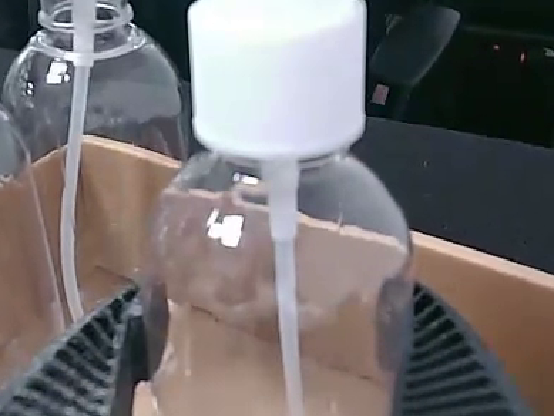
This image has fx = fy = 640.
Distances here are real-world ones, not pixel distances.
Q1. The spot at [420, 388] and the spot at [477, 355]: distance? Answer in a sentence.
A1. distance from the spot at [420, 388] to the spot at [477, 355] is roughly 1.2 cm

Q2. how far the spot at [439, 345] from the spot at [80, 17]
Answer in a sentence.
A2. The distance from the spot at [439, 345] to the spot at [80, 17] is 9.6 cm.

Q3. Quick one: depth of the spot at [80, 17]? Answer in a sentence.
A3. In camera coordinates, the spot at [80, 17] has a depth of 13.4 cm.

